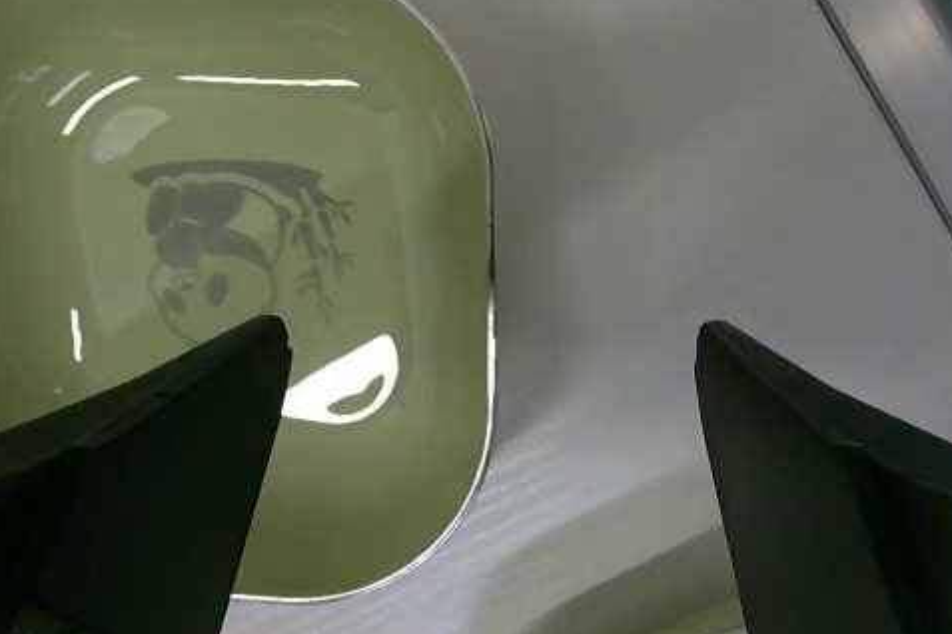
(1) How far must the fingertips go to be at the olive dish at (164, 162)?
Solution: 4.2 inches
